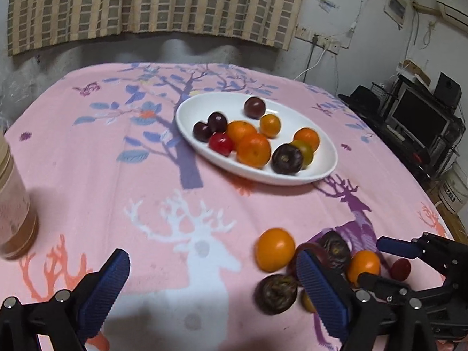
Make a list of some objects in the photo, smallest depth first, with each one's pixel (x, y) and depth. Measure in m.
- red fruit: [321, 254]; 0.160 m
- orange fruit: [275, 248]; 0.167 m
- orange fruit: [254, 150]; 0.240 m
- red fruit: [221, 143]; 0.254 m
- orange fruit: [236, 130]; 0.263 m
- orange fruit: [308, 135]; 0.285 m
- orange fruit: [270, 126]; 0.309 m
- white oval plate: [197, 108]; 0.335 m

